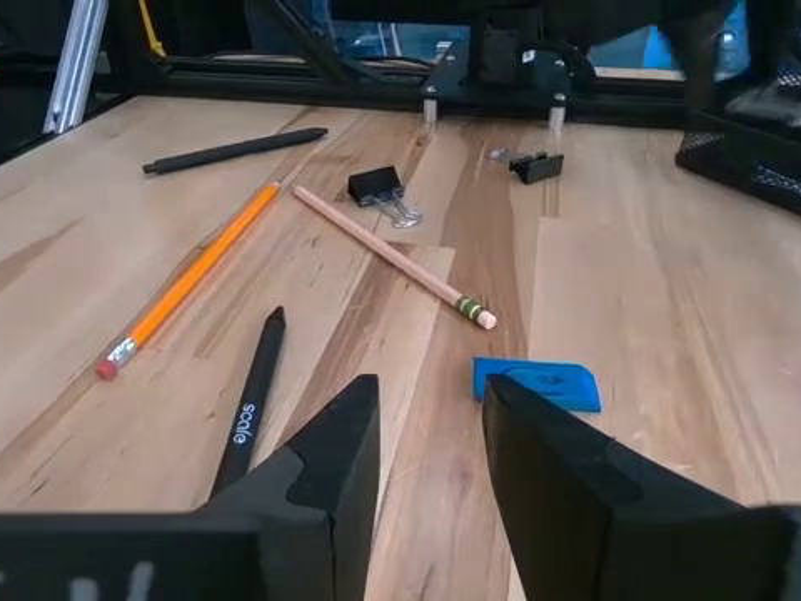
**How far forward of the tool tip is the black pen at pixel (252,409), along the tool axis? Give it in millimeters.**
Approx. 82 mm

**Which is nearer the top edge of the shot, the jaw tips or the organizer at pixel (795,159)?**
The organizer at pixel (795,159)

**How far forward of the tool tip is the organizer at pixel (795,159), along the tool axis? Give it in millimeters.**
Approx. 244 mm

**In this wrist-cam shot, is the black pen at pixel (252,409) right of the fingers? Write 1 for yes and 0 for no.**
0

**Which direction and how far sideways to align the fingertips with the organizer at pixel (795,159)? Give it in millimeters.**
Right 238 mm

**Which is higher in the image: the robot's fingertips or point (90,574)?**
The robot's fingertips

